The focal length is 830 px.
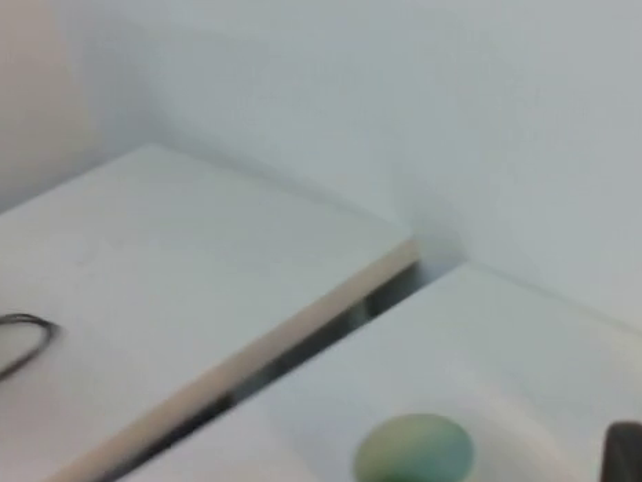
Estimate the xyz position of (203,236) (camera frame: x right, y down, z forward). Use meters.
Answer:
(-0.149, -0.006, 1.067)

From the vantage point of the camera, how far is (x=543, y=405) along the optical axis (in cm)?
65.0

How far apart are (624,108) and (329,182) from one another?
0.468 m

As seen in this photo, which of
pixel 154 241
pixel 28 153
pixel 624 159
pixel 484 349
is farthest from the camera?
pixel 28 153

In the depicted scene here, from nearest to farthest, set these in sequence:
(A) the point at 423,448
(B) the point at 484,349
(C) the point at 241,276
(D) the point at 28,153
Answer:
(A) the point at 423,448 < (B) the point at 484,349 < (C) the point at 241,276 < (D) the point at 28,153

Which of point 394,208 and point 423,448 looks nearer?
point 423,448

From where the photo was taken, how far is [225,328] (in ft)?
2.849

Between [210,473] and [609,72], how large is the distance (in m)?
0.432

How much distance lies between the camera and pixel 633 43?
0.573 m

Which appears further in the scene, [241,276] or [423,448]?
[241,276]

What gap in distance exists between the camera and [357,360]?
75.9cm

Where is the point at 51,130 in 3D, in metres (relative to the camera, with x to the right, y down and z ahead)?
(-0.449, -0.185, 1.438)

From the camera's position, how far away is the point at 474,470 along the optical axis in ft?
1.592

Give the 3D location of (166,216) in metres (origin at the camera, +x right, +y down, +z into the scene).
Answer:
(-0.209, -0.032, 1.146)

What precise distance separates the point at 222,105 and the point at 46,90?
1.348 feet

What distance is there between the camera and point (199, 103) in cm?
120.9

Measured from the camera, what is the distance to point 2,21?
4.395 feet

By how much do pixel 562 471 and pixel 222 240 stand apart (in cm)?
57.1

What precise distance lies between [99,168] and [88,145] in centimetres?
13.9

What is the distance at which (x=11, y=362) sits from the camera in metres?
0.906

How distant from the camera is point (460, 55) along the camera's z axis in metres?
0.721

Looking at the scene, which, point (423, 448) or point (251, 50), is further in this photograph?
point (251, 50)

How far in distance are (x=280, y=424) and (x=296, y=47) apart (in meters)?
0.437
